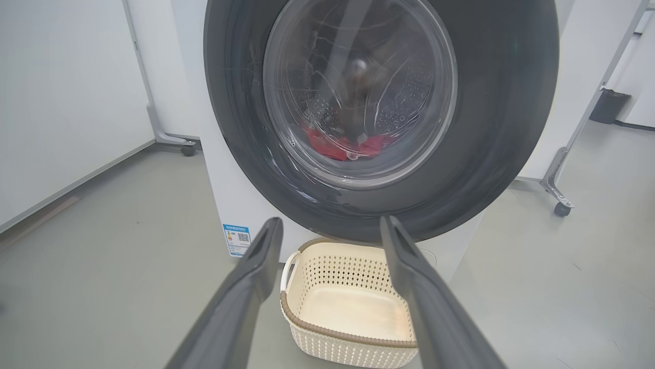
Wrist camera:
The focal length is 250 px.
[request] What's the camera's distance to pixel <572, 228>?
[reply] It's about 88.4cm away.
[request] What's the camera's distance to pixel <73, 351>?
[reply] It's about 45.2cm away.
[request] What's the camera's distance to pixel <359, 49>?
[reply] It's about 41.9cm away.
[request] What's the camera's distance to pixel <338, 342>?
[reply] It's about 39.5cm away.
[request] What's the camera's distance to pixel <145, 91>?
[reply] It's about 103.2cm away.
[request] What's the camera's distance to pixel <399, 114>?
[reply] It's about 46.4cm away.
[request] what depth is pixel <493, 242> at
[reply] I'd estimate 80.6cm.
